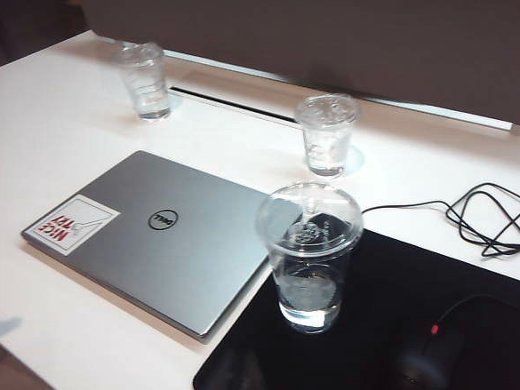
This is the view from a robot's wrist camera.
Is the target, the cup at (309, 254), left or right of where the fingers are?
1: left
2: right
2
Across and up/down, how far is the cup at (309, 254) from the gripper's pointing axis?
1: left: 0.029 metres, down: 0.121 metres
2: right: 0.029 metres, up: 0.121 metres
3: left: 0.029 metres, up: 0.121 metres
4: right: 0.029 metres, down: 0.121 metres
4
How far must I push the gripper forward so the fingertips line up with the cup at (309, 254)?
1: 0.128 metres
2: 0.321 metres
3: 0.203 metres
3
